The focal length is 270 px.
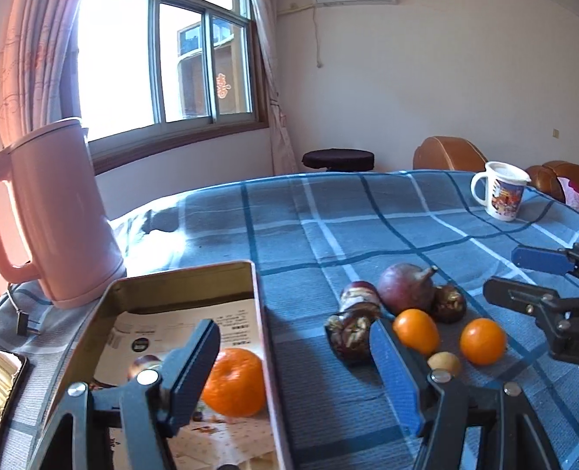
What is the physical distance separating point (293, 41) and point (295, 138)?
104.4 cm

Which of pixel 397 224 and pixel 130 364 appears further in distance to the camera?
pixel 397 224

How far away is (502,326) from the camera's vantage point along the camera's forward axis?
0.178 meters

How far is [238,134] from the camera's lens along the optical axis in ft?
6.216

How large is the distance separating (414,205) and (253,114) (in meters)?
2.069

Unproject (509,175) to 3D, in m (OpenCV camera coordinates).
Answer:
(0.423, -0.127, 0.374)

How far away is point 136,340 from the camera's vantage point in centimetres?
20.3

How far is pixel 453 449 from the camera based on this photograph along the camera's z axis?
37 mm

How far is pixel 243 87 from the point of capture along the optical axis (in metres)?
2.054

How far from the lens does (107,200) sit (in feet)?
3.091

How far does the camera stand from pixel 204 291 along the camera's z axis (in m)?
0.244

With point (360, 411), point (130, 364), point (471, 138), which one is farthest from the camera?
point (471, 138)

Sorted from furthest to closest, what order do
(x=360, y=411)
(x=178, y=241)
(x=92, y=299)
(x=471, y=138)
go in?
(x=471, y=138), (x=178, y=241), (x=92, y=299), (x=360, y=411)

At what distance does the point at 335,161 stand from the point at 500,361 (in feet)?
6.452

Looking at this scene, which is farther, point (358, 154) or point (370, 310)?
point (358, 154)

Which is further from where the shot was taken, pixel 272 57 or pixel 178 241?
pixel 272 57

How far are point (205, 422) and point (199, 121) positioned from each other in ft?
5.740

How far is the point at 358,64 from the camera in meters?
2.040

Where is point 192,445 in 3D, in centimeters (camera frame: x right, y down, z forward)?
(-6.2, 13.0, 11.9)

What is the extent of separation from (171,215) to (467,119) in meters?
2.570

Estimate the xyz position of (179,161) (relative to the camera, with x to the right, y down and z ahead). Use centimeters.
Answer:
(-61.4, -41.8, 135.9)

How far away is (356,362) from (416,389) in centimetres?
12.7

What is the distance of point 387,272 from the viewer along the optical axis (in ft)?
0.698
